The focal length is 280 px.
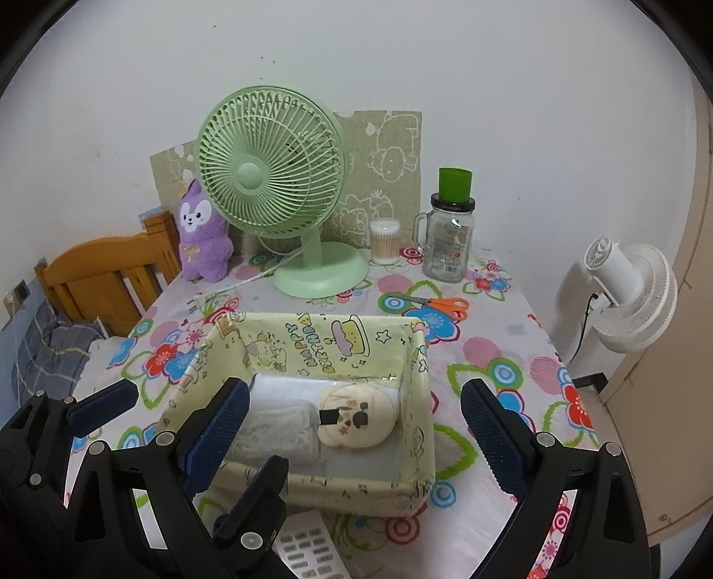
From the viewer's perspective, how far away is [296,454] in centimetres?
21.7

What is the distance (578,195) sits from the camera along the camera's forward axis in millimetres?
464

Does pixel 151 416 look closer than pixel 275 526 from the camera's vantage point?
No

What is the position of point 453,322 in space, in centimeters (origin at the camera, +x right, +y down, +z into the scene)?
(14.2, 2.5, 37.6)

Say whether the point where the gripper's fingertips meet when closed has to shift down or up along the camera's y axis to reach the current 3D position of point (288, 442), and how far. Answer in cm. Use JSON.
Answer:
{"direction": "down", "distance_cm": 8.9}

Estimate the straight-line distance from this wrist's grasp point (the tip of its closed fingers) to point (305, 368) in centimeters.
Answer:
16.9

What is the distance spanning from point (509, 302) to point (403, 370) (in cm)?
26.0

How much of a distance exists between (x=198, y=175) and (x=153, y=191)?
321 millimetres

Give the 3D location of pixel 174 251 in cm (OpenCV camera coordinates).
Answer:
(-43.3, -13.0, 54.9)

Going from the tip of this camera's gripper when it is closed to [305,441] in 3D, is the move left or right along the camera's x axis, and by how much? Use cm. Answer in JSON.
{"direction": "left", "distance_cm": 4.5}

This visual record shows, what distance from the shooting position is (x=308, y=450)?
22.0 centimetres

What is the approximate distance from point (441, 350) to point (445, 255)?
0.166 meters

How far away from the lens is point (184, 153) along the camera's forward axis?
1.468 ft

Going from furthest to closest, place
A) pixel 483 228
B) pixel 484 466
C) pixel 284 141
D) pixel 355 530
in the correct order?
pixel 483 228, pixel 284 141, pixel 484 466, pixel 355 530

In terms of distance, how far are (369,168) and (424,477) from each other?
50.7 cm

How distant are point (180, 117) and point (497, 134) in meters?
0.662

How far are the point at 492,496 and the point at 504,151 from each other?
1.909 ft

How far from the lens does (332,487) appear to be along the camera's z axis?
0.129 m

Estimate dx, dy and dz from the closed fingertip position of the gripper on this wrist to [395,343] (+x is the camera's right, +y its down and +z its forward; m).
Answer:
(0.037, 0.000, 0.126)

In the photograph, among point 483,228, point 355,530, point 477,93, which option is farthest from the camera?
point 483,228

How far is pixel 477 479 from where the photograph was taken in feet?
0.656

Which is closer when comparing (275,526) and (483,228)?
(275,526)

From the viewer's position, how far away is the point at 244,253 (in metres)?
0.597

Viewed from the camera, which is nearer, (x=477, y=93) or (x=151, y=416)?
(x=151, y=416)

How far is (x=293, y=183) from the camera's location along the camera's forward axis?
294mm

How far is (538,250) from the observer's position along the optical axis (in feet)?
1.852

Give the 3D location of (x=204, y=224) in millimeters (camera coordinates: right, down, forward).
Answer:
(-290, -157, 459)
